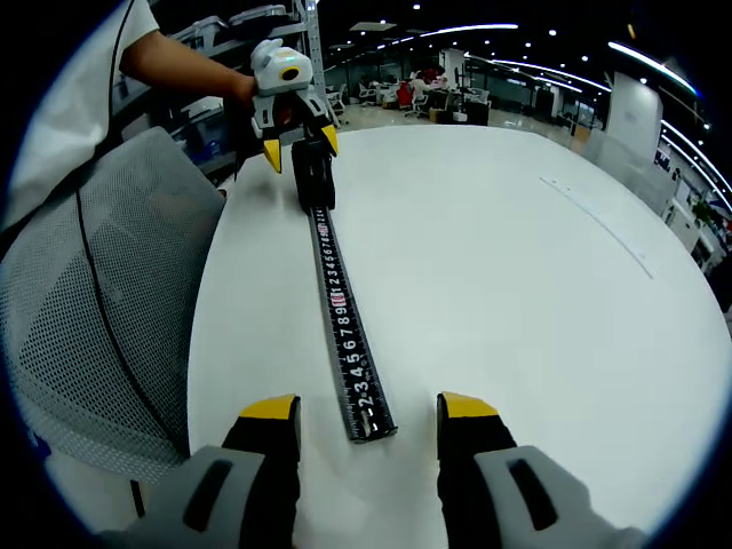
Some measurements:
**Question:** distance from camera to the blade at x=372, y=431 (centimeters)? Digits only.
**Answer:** 11

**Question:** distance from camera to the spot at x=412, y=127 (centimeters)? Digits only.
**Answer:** 60

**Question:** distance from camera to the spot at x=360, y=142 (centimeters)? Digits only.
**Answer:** 50

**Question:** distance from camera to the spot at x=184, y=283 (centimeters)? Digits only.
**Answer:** 23

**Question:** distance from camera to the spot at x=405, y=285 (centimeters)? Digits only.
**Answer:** 20

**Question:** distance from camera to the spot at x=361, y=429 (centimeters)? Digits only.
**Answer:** 11

